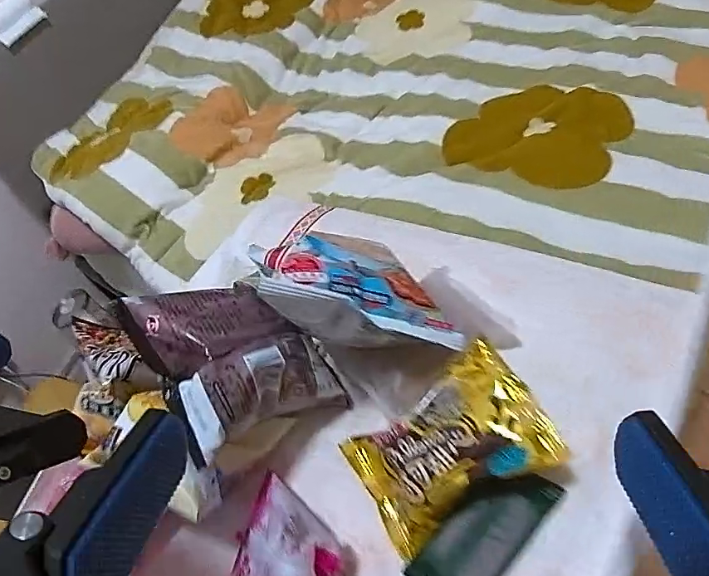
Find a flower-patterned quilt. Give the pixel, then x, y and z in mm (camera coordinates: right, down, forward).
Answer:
(480,79), at (221, -375, 838)

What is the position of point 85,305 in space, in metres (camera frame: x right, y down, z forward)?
(-0.724, 0.051, 1.233)

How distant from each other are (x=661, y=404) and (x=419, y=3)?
1.060m

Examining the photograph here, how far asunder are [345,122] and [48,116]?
81.0cm

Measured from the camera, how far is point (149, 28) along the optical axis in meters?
1.198

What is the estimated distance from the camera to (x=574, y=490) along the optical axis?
258mm

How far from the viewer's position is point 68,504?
0.254 feet

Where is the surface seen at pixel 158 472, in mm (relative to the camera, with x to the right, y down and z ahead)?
(-42, 39, 98)

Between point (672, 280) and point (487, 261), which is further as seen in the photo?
point (672, 280)

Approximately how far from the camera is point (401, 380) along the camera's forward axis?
311mm

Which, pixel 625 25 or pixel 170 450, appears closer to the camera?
pixel 170 450

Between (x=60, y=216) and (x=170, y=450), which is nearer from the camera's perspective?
(x=170, y=450)

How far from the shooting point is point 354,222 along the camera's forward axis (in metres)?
0.454

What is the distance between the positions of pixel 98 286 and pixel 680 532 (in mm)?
1520

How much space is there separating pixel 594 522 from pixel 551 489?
3.3 cm

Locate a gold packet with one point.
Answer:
(455, 436)

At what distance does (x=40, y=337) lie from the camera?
1.292m

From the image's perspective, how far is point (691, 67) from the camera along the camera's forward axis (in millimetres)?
685

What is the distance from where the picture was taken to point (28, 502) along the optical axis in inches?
13.05
